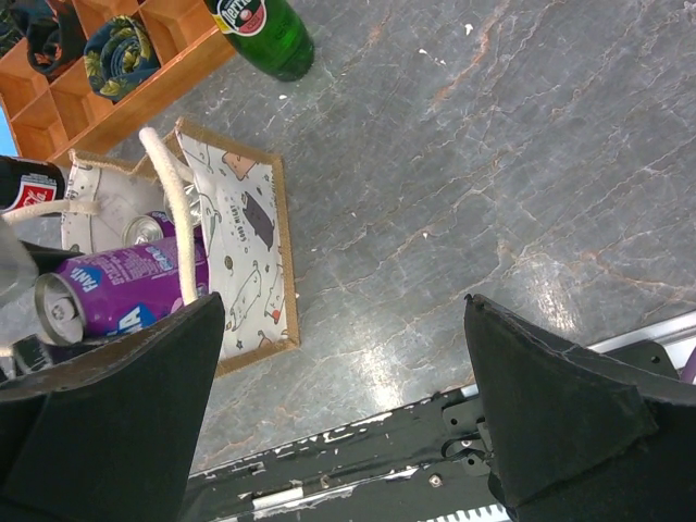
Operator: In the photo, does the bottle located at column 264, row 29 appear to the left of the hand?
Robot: yes
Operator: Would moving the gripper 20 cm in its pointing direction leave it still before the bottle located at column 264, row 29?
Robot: yes
